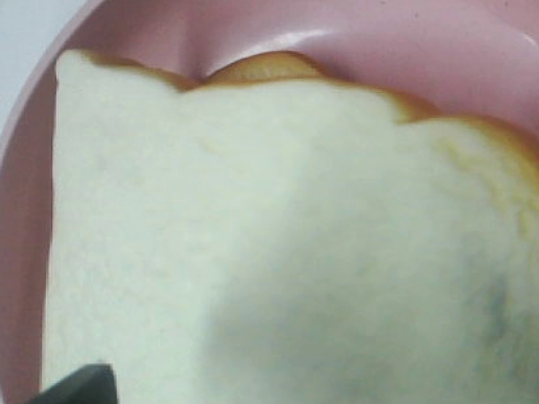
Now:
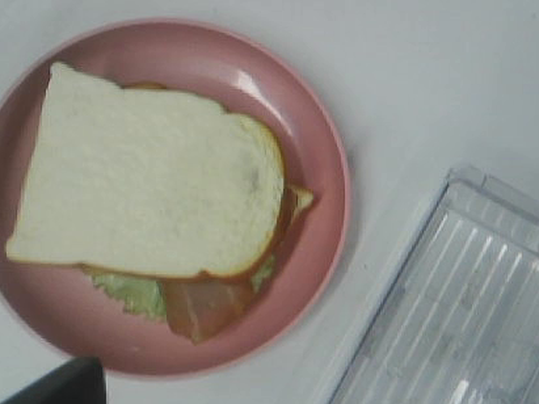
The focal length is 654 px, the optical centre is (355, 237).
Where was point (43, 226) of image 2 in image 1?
out of view
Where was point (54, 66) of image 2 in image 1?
[62, 61]
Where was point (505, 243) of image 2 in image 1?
out of view
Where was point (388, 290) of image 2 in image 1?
out of view
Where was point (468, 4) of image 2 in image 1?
out of view
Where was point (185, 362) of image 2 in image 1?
out of view
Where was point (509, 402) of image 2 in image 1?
out of view
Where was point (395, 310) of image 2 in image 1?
out of view
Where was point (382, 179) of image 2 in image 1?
out of view
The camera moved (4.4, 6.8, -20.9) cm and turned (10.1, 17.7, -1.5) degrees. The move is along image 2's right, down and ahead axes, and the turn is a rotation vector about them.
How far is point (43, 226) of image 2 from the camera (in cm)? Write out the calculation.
Match in image 1: out of view, so can't triangulate
Depth by eye: about 33.1 cm
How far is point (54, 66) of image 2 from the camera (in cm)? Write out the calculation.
Match in image 1: (62, 61)
Lens distortion: small
Corrected for the turn = (62, 61) rotated by (-10.1, -17.7, 1.5) degrees = (-208, 145)
Shift in x = -208 - 54 = -262 px
Pixels from centre = -208 - 355 = -563 px
Depth = (focal length * move right - pixels from centre * move ahead) / shift = (654 * 4.4 - (-563) * (-20.9)) / (-262) = (2877.6 - 11766.7) / (-262) = -8889.1 / (-262) = 33.9 cm
